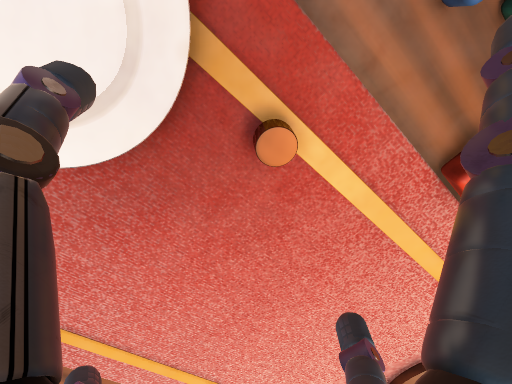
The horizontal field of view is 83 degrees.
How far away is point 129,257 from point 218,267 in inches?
4.47

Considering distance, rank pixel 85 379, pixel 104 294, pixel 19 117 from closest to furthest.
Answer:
pixel 19 117, pixel 85 379, pixel 104 294

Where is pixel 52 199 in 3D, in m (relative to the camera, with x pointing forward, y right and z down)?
(0.312, -0.220, 0.008)

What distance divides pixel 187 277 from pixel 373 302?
29.7 cm

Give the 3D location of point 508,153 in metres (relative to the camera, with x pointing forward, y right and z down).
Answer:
(0.067, 0.059, -0.009)

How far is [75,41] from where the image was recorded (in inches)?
9.20

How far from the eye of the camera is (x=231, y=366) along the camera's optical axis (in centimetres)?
51.6

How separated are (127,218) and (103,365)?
30.8cm

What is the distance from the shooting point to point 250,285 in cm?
41.4

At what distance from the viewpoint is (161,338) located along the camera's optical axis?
1.491 ft

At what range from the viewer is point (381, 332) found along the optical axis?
51.0cm

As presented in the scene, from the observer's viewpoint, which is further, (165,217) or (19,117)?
(165,217)

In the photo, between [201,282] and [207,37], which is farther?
[201,282]

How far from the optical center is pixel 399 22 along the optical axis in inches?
10.50

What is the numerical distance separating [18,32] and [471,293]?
0.32m

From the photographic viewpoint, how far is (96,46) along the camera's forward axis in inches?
9.33

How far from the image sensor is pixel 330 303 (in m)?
0.45

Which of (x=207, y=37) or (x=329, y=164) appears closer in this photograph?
(x=207, y=37)

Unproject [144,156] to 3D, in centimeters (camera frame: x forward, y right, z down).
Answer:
(29.8, -11.5, -3.7)

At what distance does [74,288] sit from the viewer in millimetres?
381

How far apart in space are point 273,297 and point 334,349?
0.20 m

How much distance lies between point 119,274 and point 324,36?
365 mm

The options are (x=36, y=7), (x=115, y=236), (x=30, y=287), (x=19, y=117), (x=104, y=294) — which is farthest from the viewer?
(x=104, y=294)
